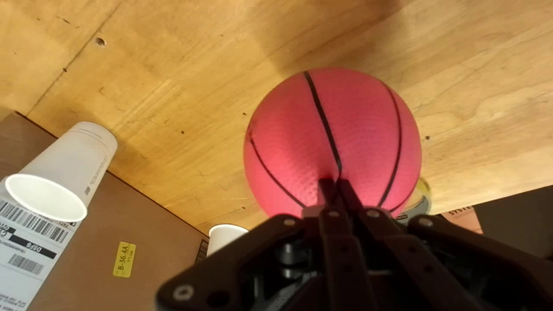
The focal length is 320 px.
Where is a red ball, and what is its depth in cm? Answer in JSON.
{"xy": [333, 130], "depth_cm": 16.6}
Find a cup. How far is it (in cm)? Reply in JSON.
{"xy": [45, 192], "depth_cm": 38.5}
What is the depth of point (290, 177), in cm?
16.9
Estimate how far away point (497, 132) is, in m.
0.34
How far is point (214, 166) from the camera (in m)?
0.45
